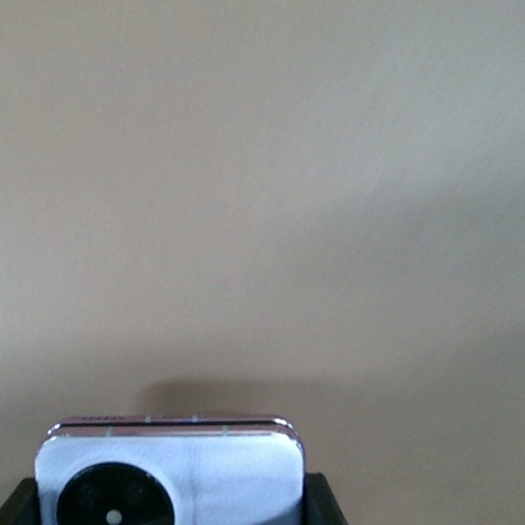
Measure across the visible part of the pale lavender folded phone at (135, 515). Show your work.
Real span ≈ 7.0 cm
Endpoints: (41, 515), (300, 515)
Span in the image = 300 − 41 = 259 px
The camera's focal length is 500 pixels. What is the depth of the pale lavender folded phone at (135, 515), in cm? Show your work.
Depth = focal length × real span / span in the image = 500 × 7.0 / 259 = 13.5 cm
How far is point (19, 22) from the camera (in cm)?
18.4
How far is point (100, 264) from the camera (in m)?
0.19
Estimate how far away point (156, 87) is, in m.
0.18
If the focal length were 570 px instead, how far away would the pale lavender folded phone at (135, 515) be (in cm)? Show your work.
Depth = focal length × real span / span in the image = 570 × 7.0 / 259 = 15.4 cm
